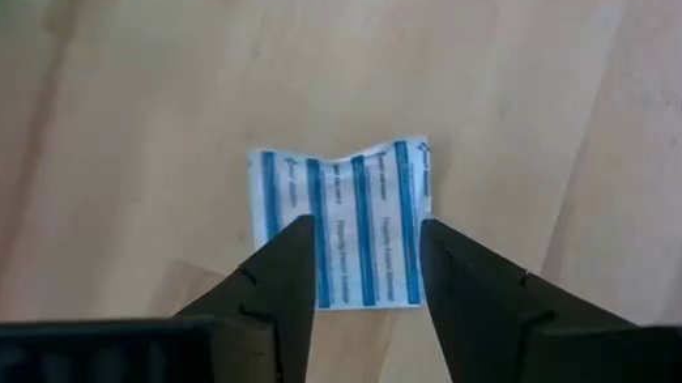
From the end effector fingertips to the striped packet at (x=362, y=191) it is 41mm.
